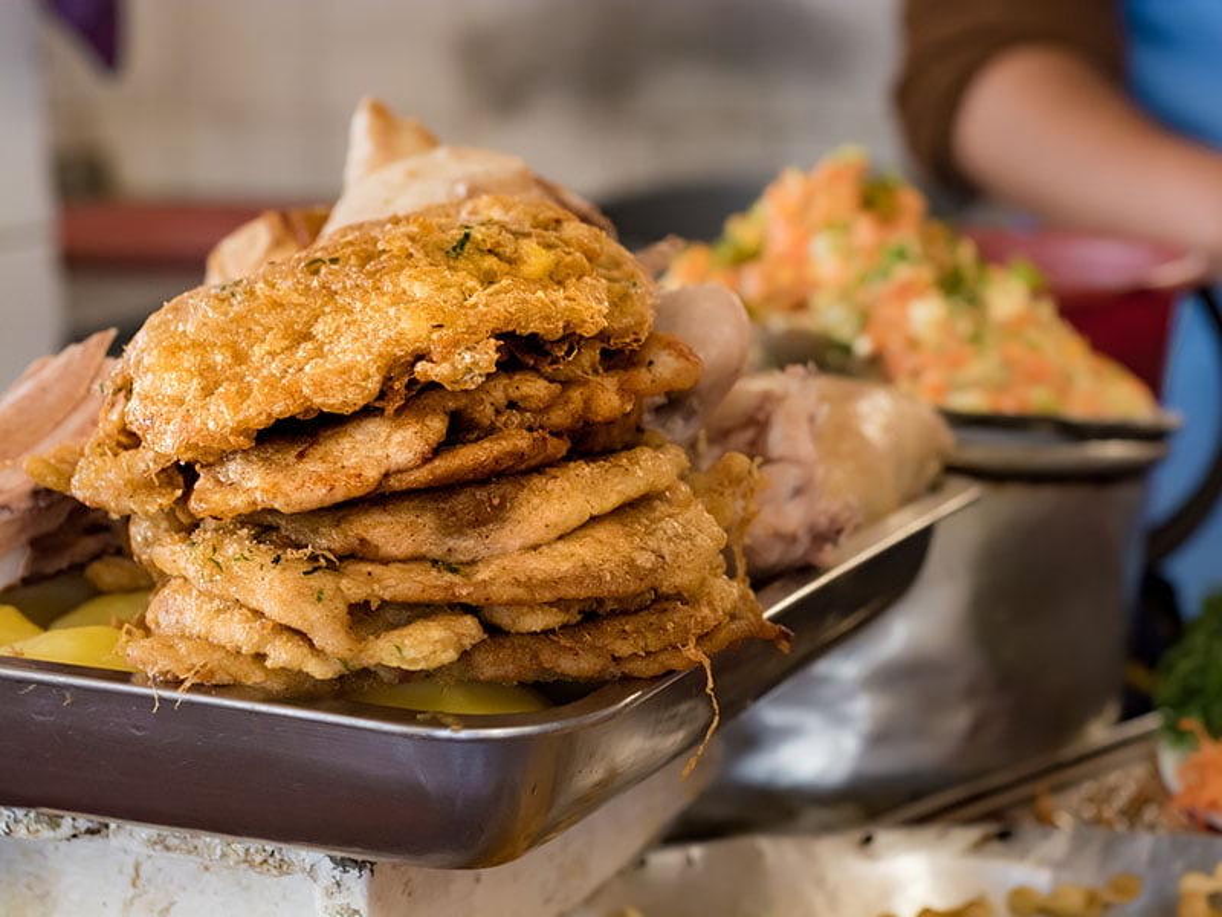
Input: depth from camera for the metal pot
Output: 924 millimeters
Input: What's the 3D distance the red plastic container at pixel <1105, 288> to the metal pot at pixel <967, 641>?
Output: 451 millimeters
